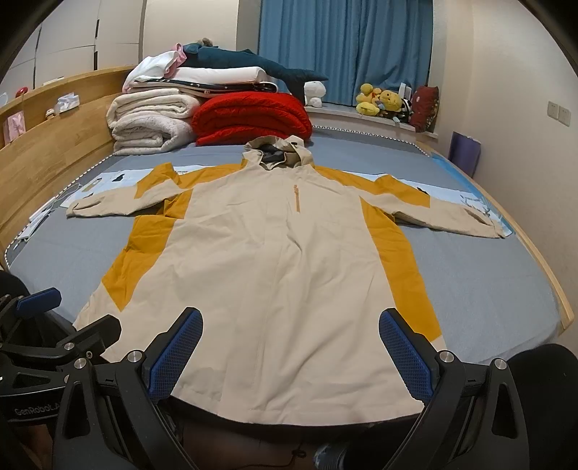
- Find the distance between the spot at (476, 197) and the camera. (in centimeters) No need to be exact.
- 71 cm
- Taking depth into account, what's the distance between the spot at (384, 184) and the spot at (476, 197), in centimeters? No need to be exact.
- 53 cm
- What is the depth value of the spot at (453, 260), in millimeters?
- 415 mm
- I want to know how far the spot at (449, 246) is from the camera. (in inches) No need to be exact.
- 18 in
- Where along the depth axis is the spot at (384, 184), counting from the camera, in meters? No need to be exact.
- 0.63 m
